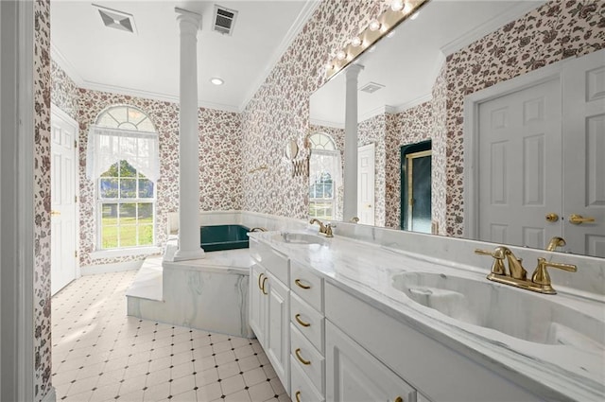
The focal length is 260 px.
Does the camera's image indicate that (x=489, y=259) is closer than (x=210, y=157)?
Yes

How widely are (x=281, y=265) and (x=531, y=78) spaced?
1.25 meters

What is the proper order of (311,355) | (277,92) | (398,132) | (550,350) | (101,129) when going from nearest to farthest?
(550,350)
(311,355)
(398,132)
(277,92)
(101,129)

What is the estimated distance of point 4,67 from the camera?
796mm

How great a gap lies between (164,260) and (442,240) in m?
2.44

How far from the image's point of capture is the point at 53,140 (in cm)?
299

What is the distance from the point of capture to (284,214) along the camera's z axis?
2832mm

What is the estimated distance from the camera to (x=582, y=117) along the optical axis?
0.71 m

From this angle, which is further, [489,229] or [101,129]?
[101,129]

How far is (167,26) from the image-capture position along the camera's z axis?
8.15 ft

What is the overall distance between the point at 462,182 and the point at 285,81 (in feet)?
7.61

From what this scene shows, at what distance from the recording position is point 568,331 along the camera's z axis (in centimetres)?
57

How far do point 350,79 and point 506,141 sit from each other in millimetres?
1069

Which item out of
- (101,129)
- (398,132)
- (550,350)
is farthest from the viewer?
(101,129)

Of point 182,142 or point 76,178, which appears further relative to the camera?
point 76,178

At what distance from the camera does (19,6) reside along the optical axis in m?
0.82

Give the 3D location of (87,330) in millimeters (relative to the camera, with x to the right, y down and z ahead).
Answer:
(-1870, 1126, 2219)

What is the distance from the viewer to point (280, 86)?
294cm

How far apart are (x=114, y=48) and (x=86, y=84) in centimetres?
129

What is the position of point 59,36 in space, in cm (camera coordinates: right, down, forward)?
(-253, -171, 265)

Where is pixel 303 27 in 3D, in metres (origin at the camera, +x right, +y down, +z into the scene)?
(0.01, -1.61, 2.37)

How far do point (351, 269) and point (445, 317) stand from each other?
0.44 m

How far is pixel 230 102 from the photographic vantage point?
4445 millimetres
